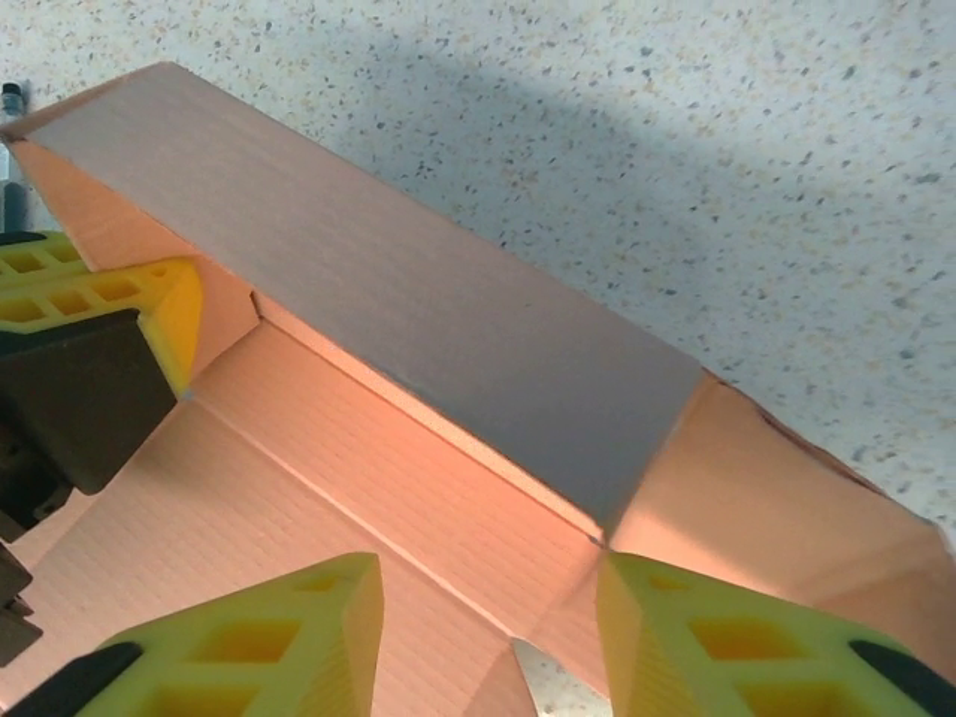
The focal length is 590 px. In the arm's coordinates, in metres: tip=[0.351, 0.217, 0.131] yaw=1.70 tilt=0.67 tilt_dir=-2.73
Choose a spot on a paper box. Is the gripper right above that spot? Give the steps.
Paper box: at (353, 444)
Where the gripper would land: (554, 524)
Gap right in the picture ~ -0.066 m
Gap up in the picture ~ 0.027 m
Picture right, in the arm's axes = (cos(yaw), sin(yaw)) = (cos(1.70), sin(1.70)) = (-0.129, 0.992)
Picture up, in the arm's axes = (-sin(yaw), cos(yaw)) = (-0.992, -0.129)
Move = gap right * picture right + gap up * picture up = -0.066 * (-0.129, 0.992) + 0.027 * (-0.992, -0.129) = (-0.018, -0.069) m
New position = tip + move = (0.351, 0.217) + (-0.018, -0.069) = (0.333, 0.148) m
Length of the move = sqrt((-0.018)**2 + (-0.069)**2) = 0.071 m
Lined up (within 0.02 m)? 0.071 >= 0.02, so no
